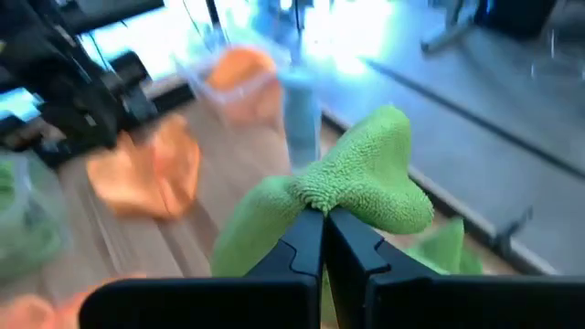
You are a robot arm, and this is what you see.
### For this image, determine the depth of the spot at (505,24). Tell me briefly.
8.0 feet, roughly.

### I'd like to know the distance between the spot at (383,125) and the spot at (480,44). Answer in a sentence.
It comes to 9.5 feet.

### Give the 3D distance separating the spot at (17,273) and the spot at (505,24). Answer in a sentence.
My estimate is 10.6 feet.

